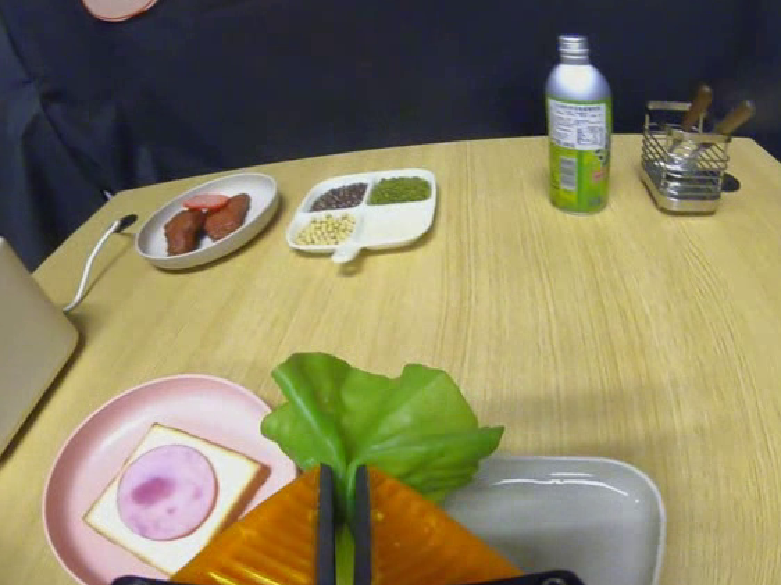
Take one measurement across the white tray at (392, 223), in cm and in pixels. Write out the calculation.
Real size ≈ 15.9 cm
Edges: (293, 217), (435, 204)
Size in the image = √((435 − 293)² + (217 − 204)²) = 143 px
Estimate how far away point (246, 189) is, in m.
0.627
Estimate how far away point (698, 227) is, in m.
0.336
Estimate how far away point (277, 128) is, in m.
0.800
